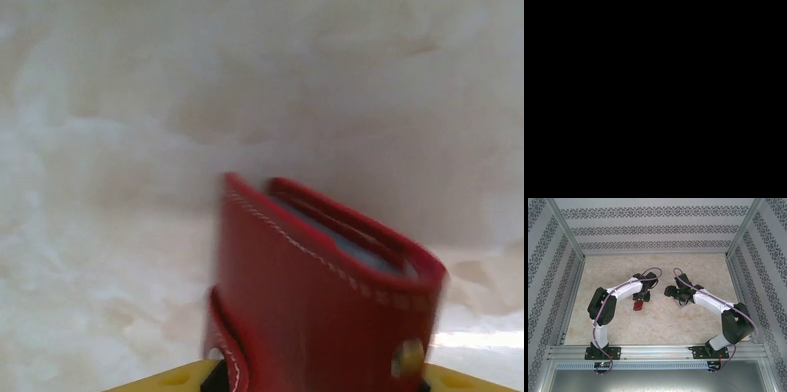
(1) From the tips of the fingers, how far is it to the red card holder seen at <319, 334> (cm)? Round it.
Solution: 2
